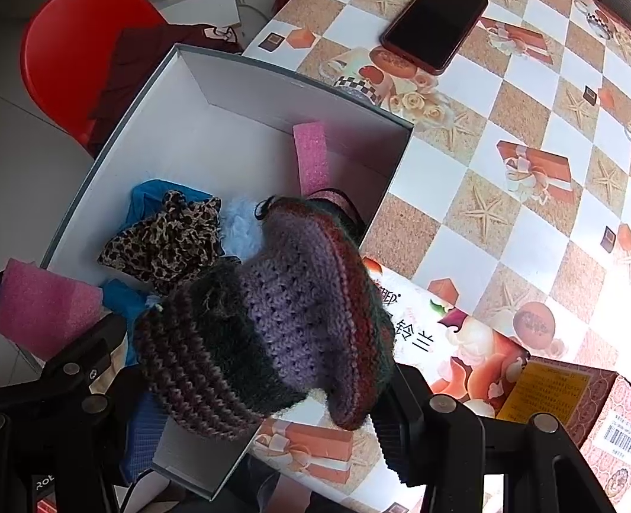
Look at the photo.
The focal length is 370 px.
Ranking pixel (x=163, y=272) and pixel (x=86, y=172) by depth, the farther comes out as pixel (x=86, y=172).
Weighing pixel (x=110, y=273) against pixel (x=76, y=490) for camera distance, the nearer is pixel (x=76, y=490).
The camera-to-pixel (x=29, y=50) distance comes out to 42.5 centimeters.
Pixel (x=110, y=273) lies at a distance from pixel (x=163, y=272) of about 10.7 centimeters.
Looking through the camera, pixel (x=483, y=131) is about 32.1 centimeters away.
